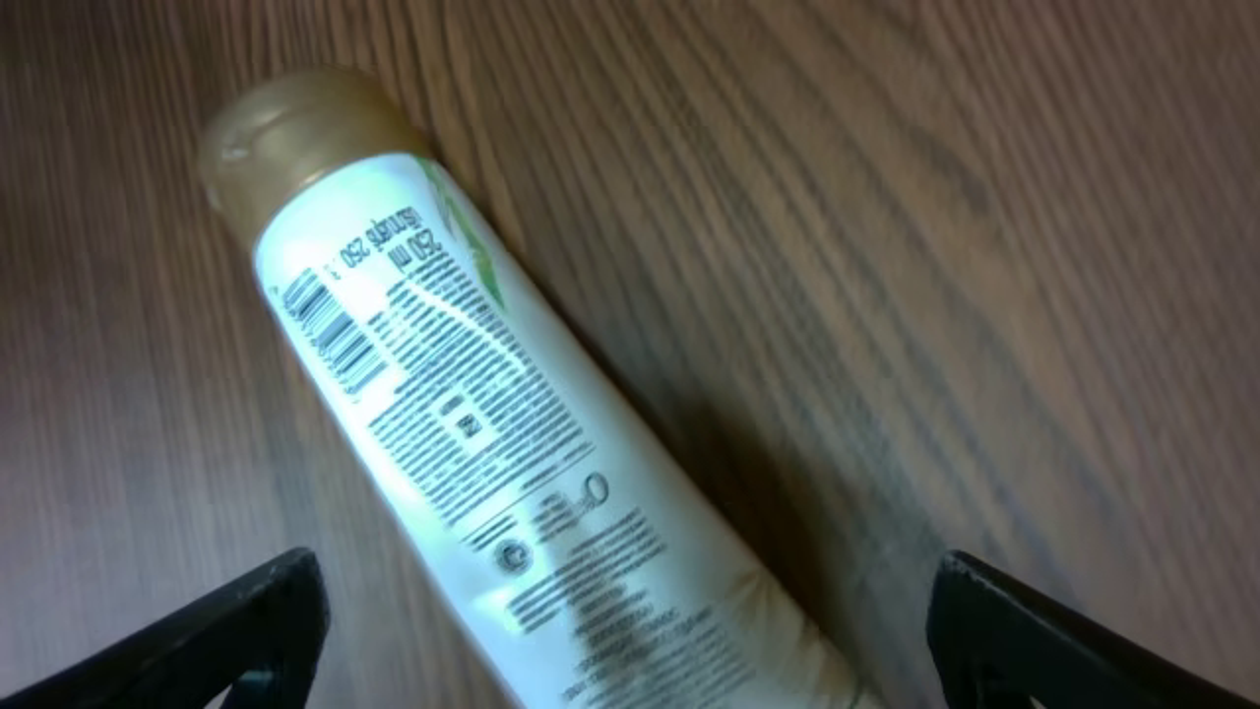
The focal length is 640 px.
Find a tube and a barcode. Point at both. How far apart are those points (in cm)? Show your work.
Tube: at (623, 609), depth ≈ 12.5 cm
Barcode: at (343, 345), depth ≈ 13.0 cm
Difference across the image ≈ 7.7 cm
Depth difference = 13.0 - 12.5 = 0.5 cm
Straight-line distance = sqrt(difference across the image^2 + depth difference^2) = sqrt(7.7^2 + 0.5^2) = 7.7 cm
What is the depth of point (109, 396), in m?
0.18
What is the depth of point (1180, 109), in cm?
16.1
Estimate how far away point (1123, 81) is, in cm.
16.3
